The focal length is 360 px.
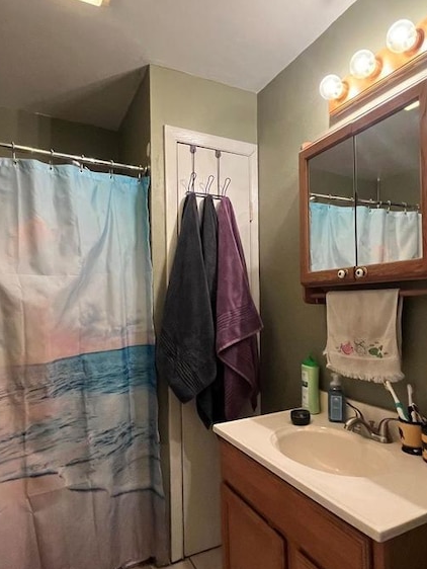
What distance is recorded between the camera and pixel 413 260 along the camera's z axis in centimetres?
103

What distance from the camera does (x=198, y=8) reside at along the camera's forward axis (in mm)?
1480

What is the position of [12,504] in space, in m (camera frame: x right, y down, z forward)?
(-0.83, 0.92, 1.46)

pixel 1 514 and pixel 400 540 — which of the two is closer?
pixel 400 540

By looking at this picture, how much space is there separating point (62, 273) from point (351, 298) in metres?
1.22

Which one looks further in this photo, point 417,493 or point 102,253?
point 102,253

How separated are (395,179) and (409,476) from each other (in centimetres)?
90

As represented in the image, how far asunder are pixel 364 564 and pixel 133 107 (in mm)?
2281

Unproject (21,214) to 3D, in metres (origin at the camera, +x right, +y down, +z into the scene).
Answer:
(-0.80, -0.29, 1.56)

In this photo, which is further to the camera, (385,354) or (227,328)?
(227,328)

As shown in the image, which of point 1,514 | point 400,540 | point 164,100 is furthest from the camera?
point 164,100

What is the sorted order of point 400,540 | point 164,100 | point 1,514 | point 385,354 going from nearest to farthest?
point 400,540 < point 385,354 < point 1,514 < point 164,100

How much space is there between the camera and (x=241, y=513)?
1.18m

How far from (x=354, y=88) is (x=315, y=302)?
0.82m

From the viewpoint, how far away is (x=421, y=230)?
1021mm

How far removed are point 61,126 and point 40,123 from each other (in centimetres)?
11

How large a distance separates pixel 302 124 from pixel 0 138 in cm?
171

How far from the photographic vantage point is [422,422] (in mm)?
1030

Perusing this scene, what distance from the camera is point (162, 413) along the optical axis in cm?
177

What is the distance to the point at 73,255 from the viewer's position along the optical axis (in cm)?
164

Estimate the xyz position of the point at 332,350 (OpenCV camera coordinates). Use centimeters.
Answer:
(47, 26, 135)

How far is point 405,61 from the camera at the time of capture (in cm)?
117

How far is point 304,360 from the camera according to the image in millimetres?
1596
